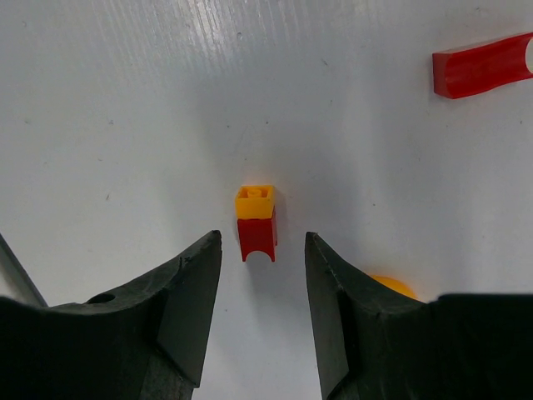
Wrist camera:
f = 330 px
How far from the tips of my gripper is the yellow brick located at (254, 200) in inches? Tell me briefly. From the end effector fingertips to the yellow brick located at (254, 200) it is 0.7 in.
